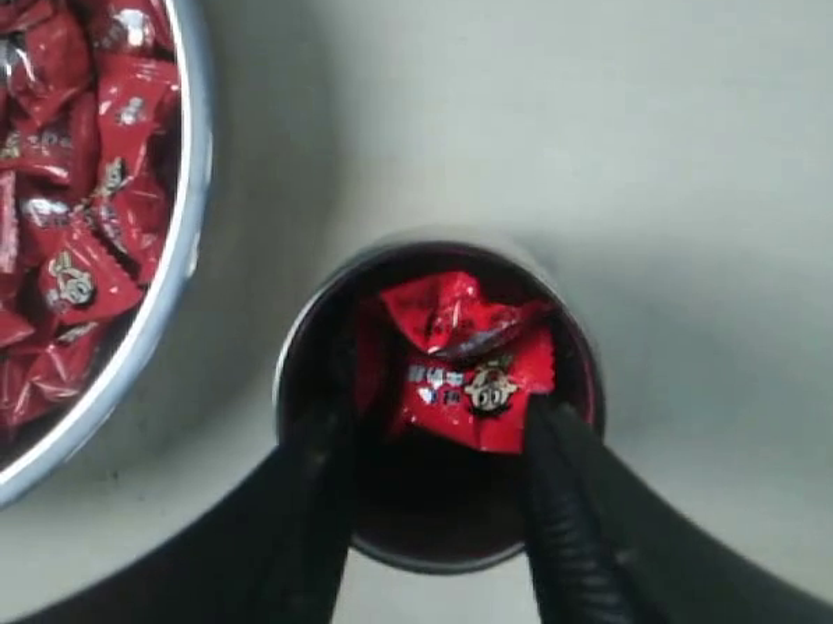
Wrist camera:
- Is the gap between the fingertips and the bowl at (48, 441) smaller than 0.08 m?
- no
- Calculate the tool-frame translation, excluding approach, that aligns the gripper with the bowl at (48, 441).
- 0.101 m left, then 0.034 m down
